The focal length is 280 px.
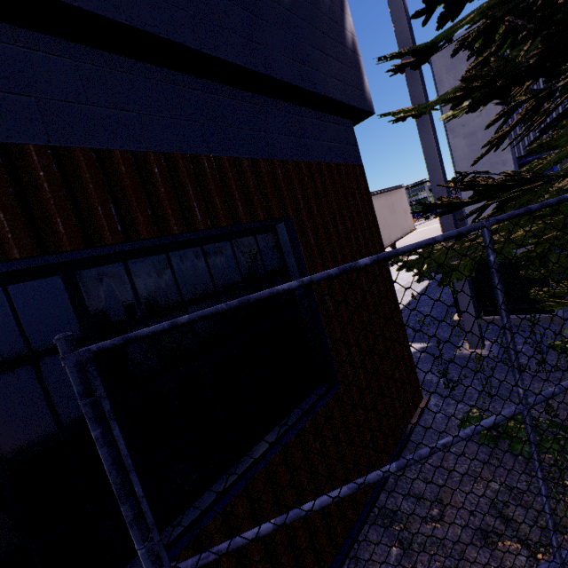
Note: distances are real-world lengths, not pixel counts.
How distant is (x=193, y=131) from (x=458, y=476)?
344 cm

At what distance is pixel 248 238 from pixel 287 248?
1.20ft

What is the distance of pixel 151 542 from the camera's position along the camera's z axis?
1181 millimetres

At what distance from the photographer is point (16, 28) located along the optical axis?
119 centimetres

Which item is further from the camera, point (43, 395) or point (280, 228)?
point (280, 228)

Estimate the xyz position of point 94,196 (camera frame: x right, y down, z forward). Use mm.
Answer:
(-872, -403, 1308)

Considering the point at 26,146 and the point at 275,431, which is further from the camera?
the point at 275,431

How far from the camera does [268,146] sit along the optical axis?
2.19 m

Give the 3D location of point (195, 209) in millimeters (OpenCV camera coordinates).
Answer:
(-519, -440, 1668)

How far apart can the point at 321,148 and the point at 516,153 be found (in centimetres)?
503

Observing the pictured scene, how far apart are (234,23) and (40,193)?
161 cm

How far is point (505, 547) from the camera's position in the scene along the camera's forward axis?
1.91 metres

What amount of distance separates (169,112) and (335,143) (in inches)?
71.0

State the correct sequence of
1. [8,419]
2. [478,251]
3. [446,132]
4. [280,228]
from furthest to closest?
1. [446,132]
2. [478,251]
3. [280,228]
4. [8,419]

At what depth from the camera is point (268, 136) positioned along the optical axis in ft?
7.23

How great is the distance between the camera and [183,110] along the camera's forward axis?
5.58 ft

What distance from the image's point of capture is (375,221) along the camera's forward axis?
3314 millimetres

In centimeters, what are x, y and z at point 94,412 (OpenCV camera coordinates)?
(-75, 51, 112)

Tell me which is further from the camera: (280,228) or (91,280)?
(280,228)

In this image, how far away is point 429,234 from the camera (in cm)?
2839

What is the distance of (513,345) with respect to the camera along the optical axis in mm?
1521

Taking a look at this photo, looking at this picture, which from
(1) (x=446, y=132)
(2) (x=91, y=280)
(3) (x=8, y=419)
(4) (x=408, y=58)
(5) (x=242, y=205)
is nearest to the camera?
(3) (x=8, y=419)

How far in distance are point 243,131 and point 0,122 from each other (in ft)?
4.29
